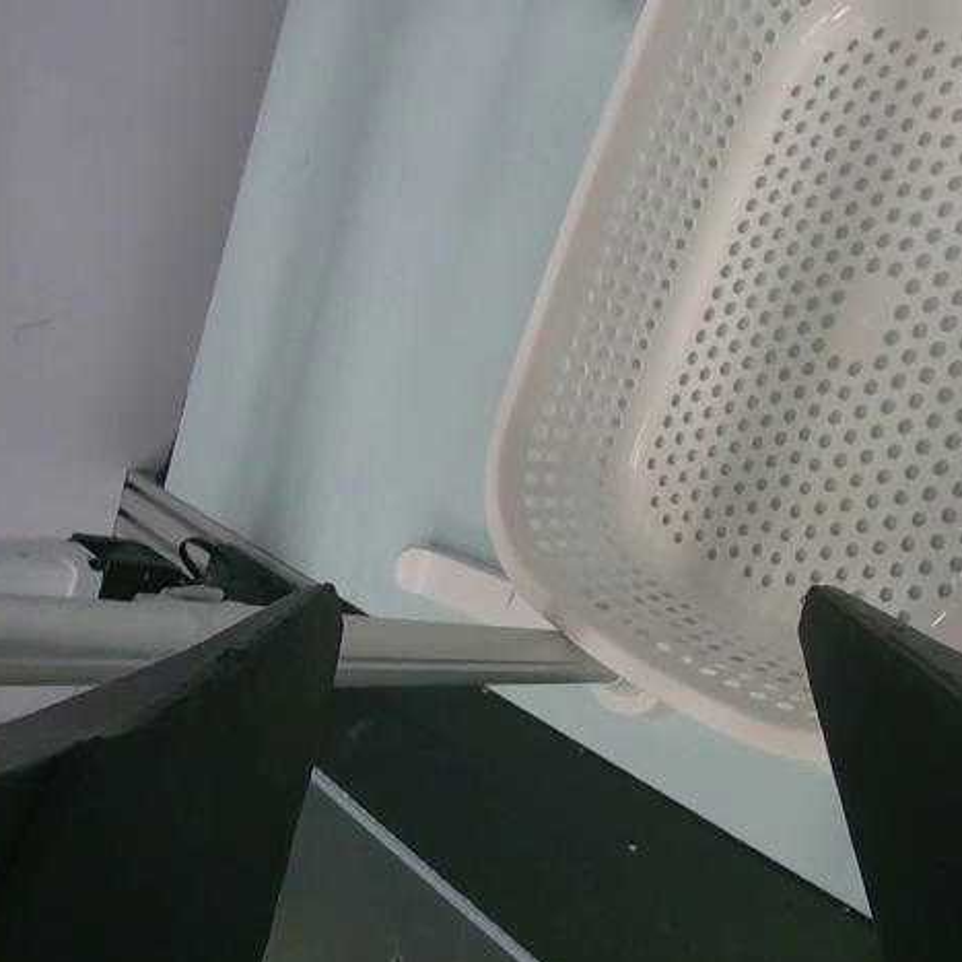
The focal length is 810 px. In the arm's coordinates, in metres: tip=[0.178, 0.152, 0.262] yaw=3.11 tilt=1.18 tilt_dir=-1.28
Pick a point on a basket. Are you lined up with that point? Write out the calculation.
Basket: at (880, 242)
Spot straight below the gripper: (934, 619)
Offset right in the image ≈ -0.008 m
Offset up in the image ≈ 0.172 m
Image right, in the arm's axes = (cos(yaw), sin(yaw)) = (cos(3.11), sin(3.11)) = (-1.000, 0.032)
Image up, in the arm's axes = (-sin(yaw), cos(yaw)) = (-0.032, -1.000)
Move = offset right · image right + offset up · image up = -0.008 · (-1.000, 0.032) + 0.172 · (-0.032, -1.000) = (0.002, -0.172) m
New position = tip + move = (0.178, 0.152) + (0.002, -0.172) = (0.180, -0.020) m
Distance to move = √(0.002² + (-0.172)²) = 0.172 m
Lined up (within 0.02 m)? 0.172 ≥ 0.02, so no
